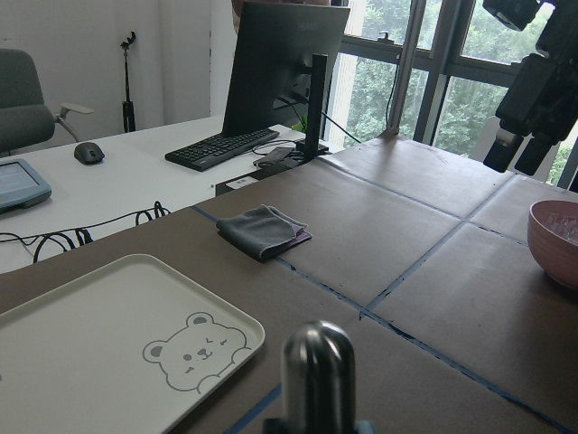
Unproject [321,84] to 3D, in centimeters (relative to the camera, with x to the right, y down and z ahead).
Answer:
(9.1, -37.9, 118.0)

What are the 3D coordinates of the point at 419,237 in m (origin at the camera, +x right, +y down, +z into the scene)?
(0.245, 0.034, 0.793)

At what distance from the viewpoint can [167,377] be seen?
46.7cm

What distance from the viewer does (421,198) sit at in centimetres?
95.0

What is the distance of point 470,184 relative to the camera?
3.440 ft

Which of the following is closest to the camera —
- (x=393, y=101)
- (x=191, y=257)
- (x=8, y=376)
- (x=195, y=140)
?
(x=8, y=376)

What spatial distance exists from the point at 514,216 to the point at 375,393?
0.62 meters

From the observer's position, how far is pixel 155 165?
3.981 feet

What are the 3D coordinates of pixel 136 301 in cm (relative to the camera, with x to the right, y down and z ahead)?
(-20.6, 11.1, 56.7)

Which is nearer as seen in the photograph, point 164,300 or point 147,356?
point 147,356

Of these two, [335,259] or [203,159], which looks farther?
[203,159]

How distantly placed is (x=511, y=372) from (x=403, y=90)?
94.5 centimetres

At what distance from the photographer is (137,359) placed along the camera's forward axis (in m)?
0.49

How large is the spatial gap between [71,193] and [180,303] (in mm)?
609

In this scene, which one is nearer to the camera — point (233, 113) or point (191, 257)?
point (191, 257)

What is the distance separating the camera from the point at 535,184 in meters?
1.09

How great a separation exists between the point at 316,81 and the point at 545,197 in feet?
2.17

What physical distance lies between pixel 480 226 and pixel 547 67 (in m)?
0.54

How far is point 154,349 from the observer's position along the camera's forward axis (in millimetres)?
500

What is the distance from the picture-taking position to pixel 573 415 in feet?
1.55

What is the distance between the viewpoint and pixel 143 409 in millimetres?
430

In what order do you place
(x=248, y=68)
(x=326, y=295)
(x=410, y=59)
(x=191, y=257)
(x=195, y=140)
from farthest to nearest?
(x=195, y=140), (x=410, y=59), (x=248, y=68), (x=191, y=257), (x=326, y=295)

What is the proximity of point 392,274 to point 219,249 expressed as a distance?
0.29 m
